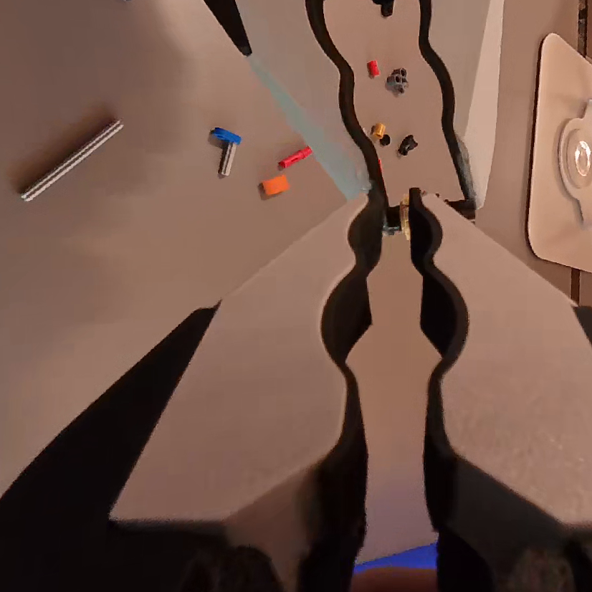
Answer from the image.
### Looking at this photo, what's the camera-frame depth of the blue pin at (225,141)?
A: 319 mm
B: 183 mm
A

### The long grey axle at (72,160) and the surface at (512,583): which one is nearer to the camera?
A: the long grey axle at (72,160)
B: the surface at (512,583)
B

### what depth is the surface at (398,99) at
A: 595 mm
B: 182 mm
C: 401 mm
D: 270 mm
C

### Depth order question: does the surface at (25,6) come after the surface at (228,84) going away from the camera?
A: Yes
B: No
B

